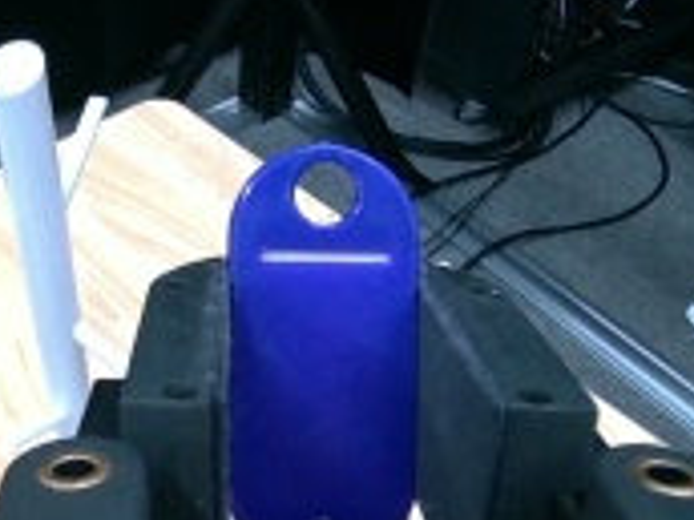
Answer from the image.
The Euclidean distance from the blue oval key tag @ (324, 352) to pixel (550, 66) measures 175 centimeters.
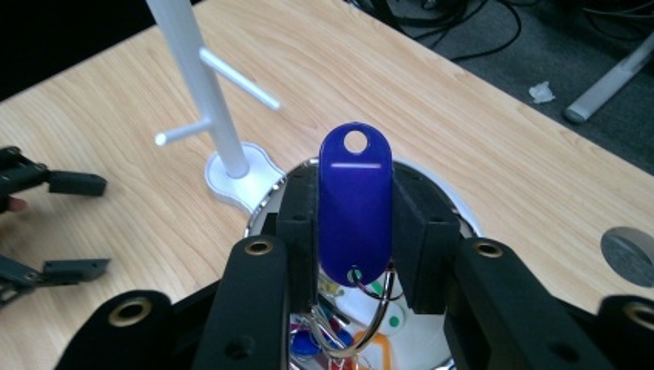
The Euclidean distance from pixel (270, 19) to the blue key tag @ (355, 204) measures 40 centimeters.
